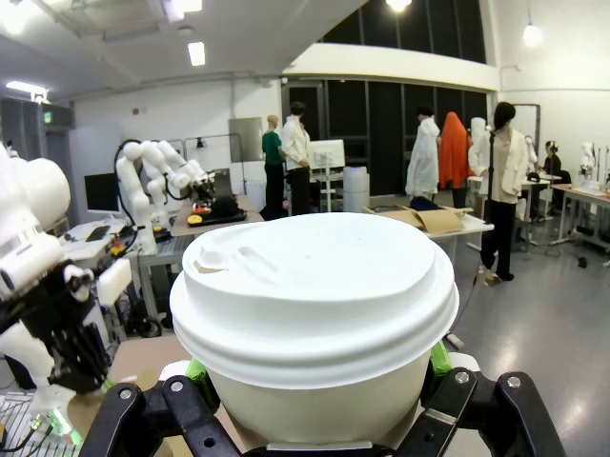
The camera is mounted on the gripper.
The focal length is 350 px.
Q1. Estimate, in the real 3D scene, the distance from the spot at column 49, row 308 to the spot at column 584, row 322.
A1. ~3.27 metres

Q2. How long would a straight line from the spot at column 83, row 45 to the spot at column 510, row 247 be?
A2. I get 4.70 metres.

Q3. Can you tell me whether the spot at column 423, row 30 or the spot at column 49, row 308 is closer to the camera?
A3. That's the spot at column 49, row 308.

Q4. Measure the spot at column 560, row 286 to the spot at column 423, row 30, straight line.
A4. That's roughly 5.51 metres.

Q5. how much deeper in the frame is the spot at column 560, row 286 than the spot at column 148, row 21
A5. The spot at column 560, row 286 is farther by 0.39 metres.

